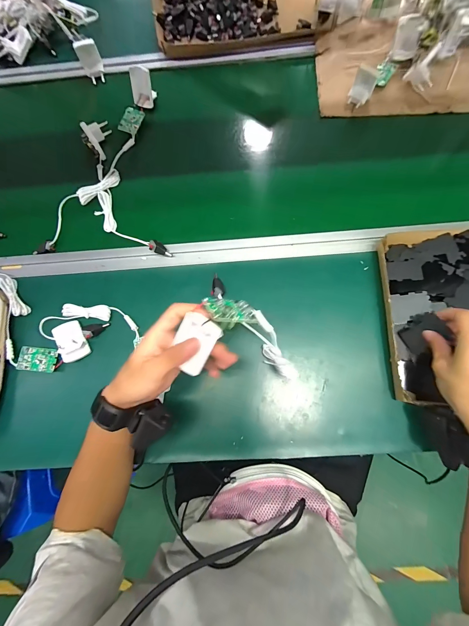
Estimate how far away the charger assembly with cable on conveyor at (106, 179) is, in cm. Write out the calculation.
Endpoints: (139, 66), (139, 244)
Physical size ~ 31.8 cm
Apparent size = 244 - 66 = 178 px
Focal length ~ 270 px
Depth = focal length * physical size / apparent size = 270 * 31.8 / 178 = 48.2 cm
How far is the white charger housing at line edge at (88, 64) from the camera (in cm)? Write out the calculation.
Endpoints: (83, 39), (103, 82)
Physical size ~ 9.4 cm
Apparent size = sqrt((103 - 83)**2 + (82 - 39)**2) = 47 px
Depth = focal length * physical size / apparent size = 270 * 9.4 / 47 = 54.0 cm
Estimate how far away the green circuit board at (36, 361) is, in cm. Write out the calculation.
Endpoints: (18, 357), (57, 361)
Physical size ~ 6.0 cm
Apparent size = sqrt((57 - 18)**2 + (361 - 357)**2) = 39 px
Depth = focal length * physical size / apparent size = 270 * 6.0 / 39 = 41.5 cm
